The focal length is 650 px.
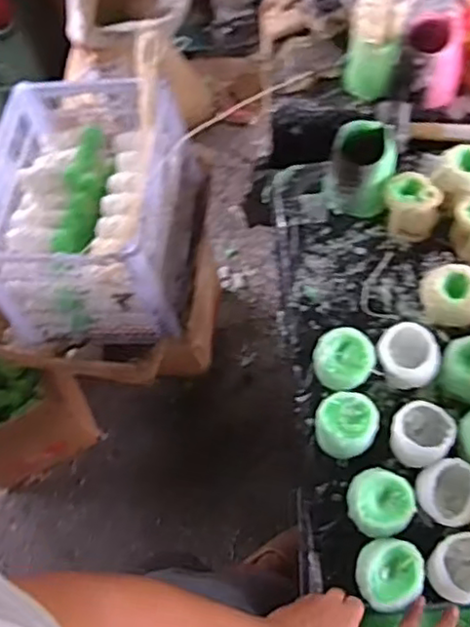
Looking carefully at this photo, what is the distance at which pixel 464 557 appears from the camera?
0.708m

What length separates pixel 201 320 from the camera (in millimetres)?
1472

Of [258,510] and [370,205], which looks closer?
[370,205]

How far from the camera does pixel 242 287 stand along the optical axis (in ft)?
5.483

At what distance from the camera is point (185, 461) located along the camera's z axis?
1.477m

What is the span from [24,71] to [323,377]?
136.1 centimetres

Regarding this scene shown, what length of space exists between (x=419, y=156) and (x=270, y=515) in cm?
85.2

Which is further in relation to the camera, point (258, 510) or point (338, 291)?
point (258, 510)

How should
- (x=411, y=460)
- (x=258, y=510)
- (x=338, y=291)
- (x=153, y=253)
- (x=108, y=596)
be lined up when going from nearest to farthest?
(x=108, y=596) → (x=411, y=460) → (x=338, y=291) → (x=153, y=253) → (x=258, y=510)

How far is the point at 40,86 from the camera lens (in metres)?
1.223

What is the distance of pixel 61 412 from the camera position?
4.526ft

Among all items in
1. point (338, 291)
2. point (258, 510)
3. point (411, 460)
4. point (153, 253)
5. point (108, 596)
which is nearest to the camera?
point (108, 596)

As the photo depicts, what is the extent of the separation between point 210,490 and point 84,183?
712 millimetres

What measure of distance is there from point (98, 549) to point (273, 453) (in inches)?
17.09

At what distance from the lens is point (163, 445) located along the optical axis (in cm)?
150.6

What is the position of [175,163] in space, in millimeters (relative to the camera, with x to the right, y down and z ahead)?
(-98, -252, 1138)

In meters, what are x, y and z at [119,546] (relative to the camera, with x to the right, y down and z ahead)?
(-0.249, 0.513, 1.413)

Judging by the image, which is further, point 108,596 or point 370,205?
point 370,205

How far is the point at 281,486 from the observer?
1.433m

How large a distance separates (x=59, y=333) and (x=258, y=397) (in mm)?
501

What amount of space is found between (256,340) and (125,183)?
0.518 metres

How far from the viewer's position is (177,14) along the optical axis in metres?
1.594

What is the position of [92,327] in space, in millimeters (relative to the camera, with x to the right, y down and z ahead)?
(-242, 28, 1146)
